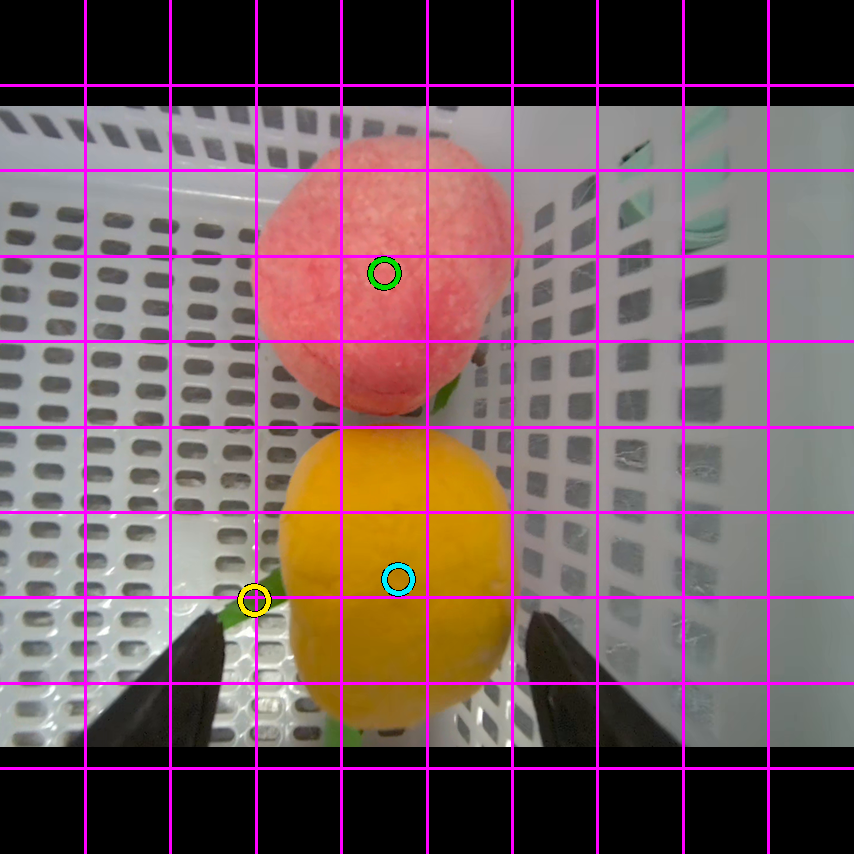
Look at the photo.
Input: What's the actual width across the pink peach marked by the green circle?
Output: Best guess: 6 cm.
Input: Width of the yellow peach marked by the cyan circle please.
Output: It's about 6 cm across.
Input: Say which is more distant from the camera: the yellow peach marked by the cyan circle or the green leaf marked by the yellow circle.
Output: It's the green leaf.
